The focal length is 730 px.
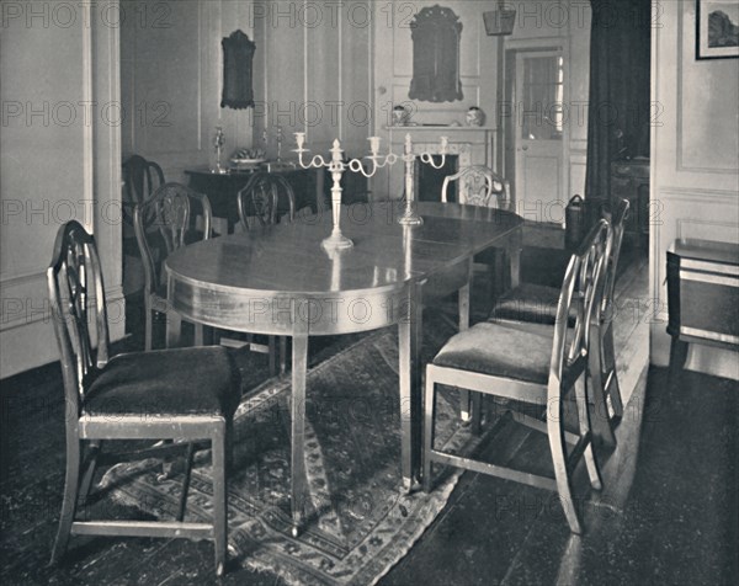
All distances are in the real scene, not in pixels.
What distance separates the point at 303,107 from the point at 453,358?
5.95 meters

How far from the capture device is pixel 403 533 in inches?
92.4

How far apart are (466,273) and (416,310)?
2.07 feet

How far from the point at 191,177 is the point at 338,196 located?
3.59 meters

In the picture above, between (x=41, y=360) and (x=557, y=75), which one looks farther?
(x=557, y=75)

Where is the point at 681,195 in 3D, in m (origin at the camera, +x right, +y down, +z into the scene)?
(1.75, -0.55, 4.06)

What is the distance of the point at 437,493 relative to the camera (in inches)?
103

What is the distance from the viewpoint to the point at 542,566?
7.16 feet

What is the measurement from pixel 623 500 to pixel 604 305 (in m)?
0.83

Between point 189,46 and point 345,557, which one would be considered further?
point 189,46

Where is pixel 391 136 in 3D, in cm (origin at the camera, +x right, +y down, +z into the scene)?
(27, -199, 918)

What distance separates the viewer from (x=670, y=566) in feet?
7.14

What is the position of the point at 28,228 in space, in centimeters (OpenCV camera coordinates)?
(-183, -35, 390)

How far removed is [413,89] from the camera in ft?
29.9

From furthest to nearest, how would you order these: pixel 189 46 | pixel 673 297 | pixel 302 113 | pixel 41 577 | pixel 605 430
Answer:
pixel 302 113, pixel 189 46, pixel 673 297, pixel 605 430, pixel 41 577

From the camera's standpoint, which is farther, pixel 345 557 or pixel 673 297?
pixel 673 297

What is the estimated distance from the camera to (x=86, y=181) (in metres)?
4.17

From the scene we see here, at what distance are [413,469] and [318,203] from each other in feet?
14.9

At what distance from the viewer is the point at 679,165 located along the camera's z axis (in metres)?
4.04

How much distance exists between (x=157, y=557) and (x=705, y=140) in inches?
135

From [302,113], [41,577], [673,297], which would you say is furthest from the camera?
[302,113]

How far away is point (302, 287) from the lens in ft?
7.63

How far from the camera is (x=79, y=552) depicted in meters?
2.25
